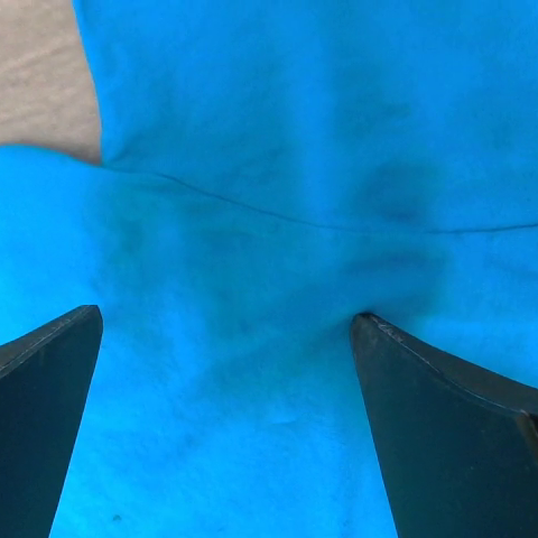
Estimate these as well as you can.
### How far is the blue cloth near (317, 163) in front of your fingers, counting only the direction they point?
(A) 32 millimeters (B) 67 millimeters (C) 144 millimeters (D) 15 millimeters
(A) 32 millimeters

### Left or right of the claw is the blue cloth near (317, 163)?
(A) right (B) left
(A) right

